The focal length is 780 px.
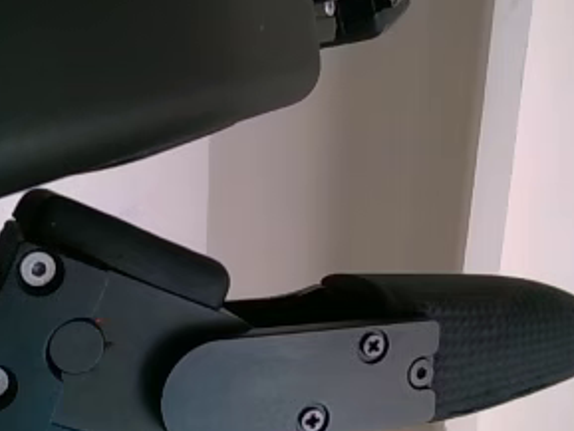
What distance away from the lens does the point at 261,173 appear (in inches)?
22.76

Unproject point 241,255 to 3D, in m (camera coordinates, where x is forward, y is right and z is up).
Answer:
(0.594, -0.035, -0.031)

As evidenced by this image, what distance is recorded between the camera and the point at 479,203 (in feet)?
1.760

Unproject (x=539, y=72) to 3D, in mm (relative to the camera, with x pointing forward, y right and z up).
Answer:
(563, 177, 100)

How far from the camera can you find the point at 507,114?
522 millimetres

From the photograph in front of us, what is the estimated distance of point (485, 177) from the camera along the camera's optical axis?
1.745 ft

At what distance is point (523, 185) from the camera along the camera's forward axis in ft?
1.911

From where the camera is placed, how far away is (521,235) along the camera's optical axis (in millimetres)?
592

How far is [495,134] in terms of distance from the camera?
52.5 centimetres

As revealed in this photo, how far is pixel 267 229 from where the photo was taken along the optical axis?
589 millimetres

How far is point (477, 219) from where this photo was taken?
53.9 cm
